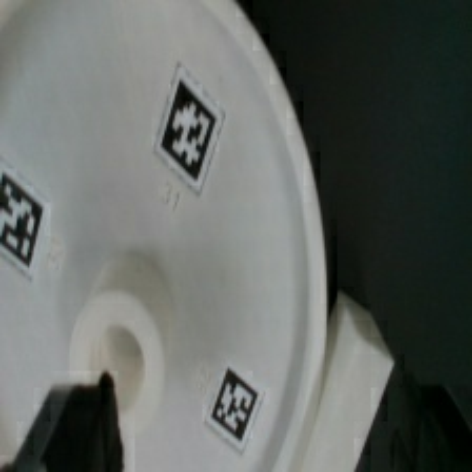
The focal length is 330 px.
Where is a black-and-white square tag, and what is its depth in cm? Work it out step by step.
Location: (192, 123)
Edge pixels: (162, 120), (218, 137)
Size in the image = sqrt((218 - 162)^2 + (137 - 120)^2) = 59 px
Physical size: about 2.8 cm
Distance from the camera = focal length * physical size / size in the image = 330 * 2.8 / 59 = 15.7 cm
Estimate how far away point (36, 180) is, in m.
0.164
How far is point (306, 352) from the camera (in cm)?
18.1
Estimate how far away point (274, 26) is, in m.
0.159
